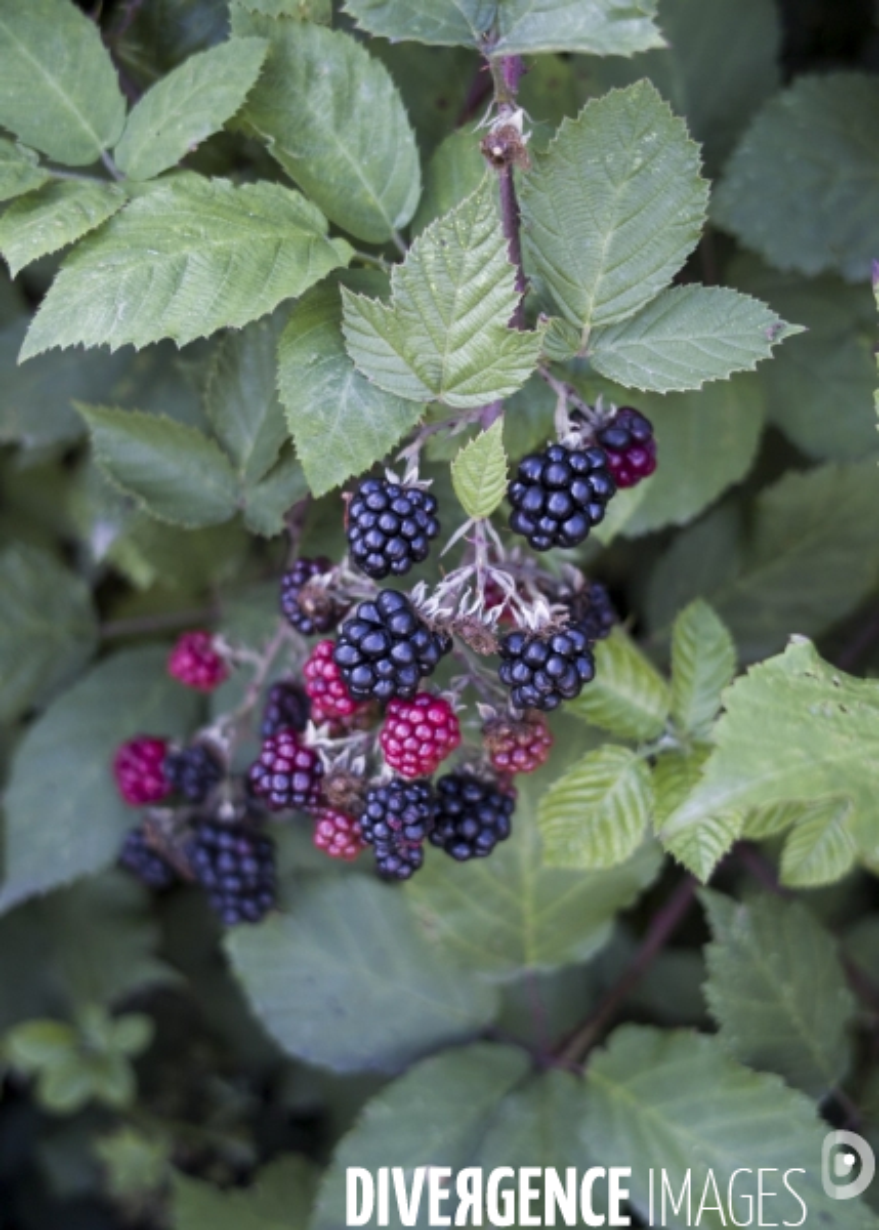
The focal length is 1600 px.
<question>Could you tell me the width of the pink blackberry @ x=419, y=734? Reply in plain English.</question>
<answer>1.2 cm, roughly.</answer>
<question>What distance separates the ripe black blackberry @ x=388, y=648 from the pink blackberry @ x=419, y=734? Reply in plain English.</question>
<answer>About 1.6 cm, straight-line.</answer>
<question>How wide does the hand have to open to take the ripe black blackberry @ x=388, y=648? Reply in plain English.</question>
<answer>Looks like 1.7 cm.</answer>
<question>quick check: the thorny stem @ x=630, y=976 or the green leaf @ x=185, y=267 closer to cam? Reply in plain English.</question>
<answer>The green leaf, it seems.</answer>
